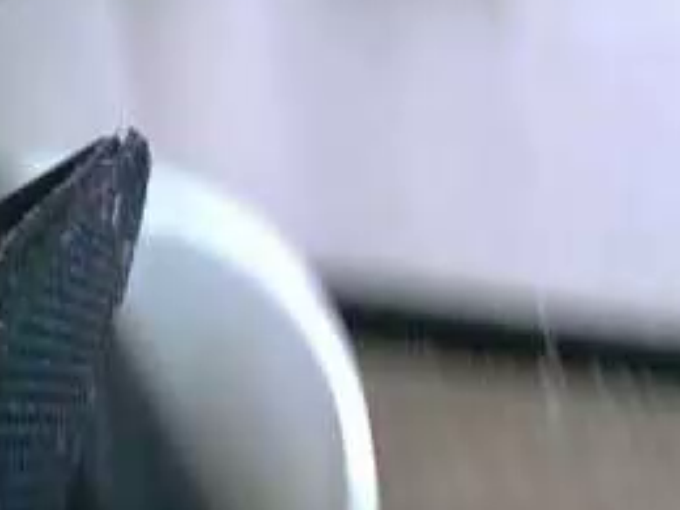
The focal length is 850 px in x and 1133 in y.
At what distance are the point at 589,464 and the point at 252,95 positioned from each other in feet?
1.054

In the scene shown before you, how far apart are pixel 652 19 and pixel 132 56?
336 millimetres

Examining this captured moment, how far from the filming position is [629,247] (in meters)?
0.573

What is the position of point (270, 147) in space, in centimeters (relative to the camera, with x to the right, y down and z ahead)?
(-4.7, -5.7, 59.2)

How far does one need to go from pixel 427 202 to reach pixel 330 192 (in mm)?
68

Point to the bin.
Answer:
(265, 385)

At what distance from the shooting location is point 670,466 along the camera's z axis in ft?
2.081

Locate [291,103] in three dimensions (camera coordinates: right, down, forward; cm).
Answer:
(-3.1, -7.7, 57.0)

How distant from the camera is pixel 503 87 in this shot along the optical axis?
1.744ft

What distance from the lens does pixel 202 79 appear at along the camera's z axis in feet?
1.883

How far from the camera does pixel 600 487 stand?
63.0 centimetres

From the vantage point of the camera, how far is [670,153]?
531 millimetres

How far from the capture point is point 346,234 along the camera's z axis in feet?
2.022

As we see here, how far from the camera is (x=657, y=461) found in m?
0.636
